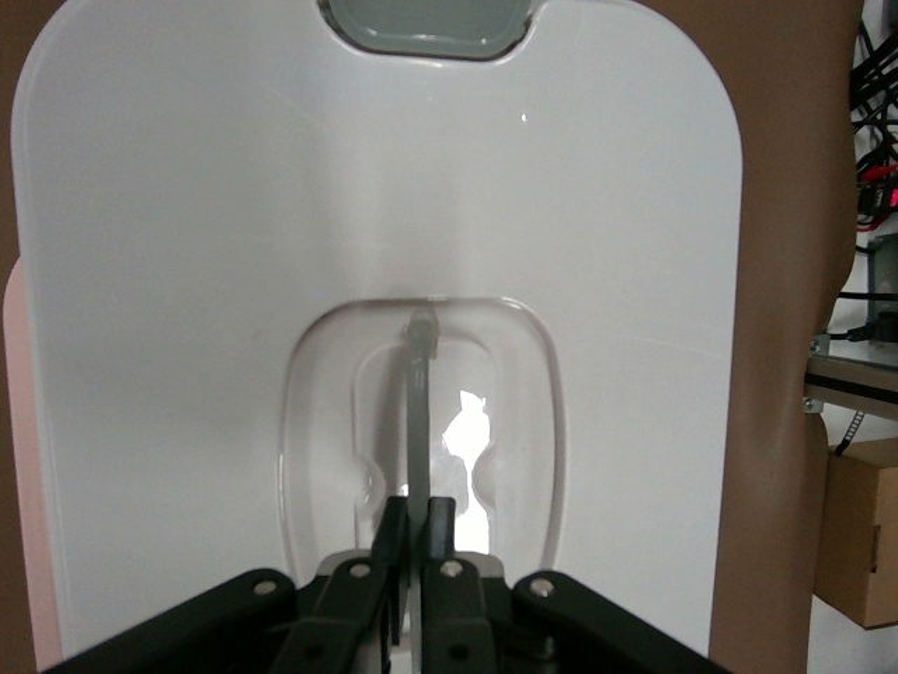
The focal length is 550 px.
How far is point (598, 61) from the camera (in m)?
0.182
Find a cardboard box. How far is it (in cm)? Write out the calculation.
Pixel: (856, 582)
Opposite edges: (855, 444), (855, 622)
Apparent size = 622 - 444 = 178 px
Physical size ≈ 18.6 cm
Depth = focal length * physical size / apparent size = 550 * 18.6 / 178 = 57.5 cm
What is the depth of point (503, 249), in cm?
19.1
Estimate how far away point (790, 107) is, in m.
0.499
